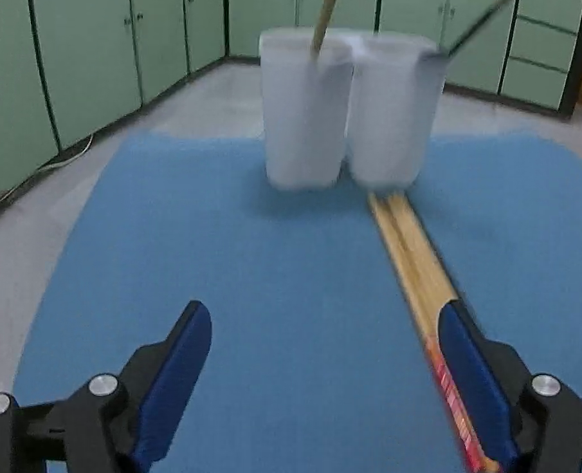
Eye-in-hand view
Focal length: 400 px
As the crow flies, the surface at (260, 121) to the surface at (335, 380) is 155 centimeters.
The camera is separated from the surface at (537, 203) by 32 centimeters.
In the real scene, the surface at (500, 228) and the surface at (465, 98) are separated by 196 centimeters, point to point.
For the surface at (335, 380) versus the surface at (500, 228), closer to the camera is the surface at (335, 380).
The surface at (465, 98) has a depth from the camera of 193 centimeters.
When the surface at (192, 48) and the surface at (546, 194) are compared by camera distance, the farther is the surface at (192, 48).
